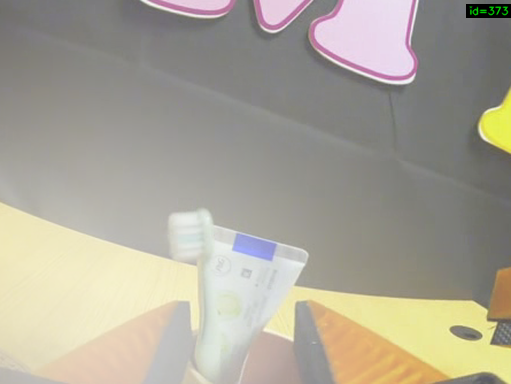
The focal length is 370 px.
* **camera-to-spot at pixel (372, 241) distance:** 19.4 inches
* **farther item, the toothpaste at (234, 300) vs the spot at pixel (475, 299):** The spot at pixel (475, 299)
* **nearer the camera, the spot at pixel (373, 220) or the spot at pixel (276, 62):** The spot at pixel (276, 62)
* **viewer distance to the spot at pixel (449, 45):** 15.6 inches
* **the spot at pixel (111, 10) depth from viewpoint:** 13.5 inches
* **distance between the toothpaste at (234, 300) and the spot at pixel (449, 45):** 17.6 inches
